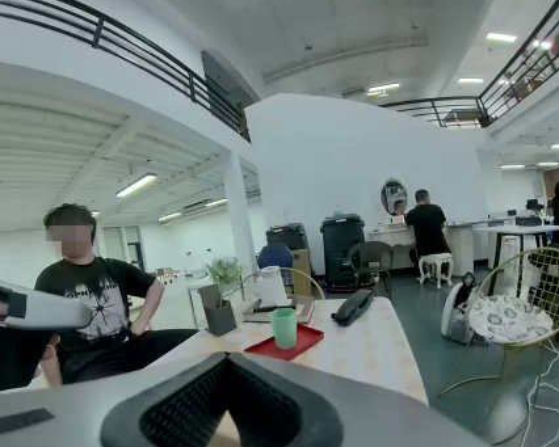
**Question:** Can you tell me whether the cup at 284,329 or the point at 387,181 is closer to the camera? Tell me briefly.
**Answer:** The cup at 284,329.

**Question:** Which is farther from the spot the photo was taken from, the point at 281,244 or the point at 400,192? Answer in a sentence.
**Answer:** The more distant is the point at 400,192.

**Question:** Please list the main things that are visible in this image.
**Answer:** Table, cup, tray, chairs, bins, mirror, plant, people

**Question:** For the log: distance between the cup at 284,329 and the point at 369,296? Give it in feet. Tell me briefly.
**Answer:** Close to 1 ft.

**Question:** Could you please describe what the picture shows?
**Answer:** The picture shows a spacious white room with a high ceiling, where a table holding several items stands in the foreground, one person sits to the left, and another sits on a white stool facing a counter in the background.

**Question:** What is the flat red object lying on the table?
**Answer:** The flat red object is a tray.

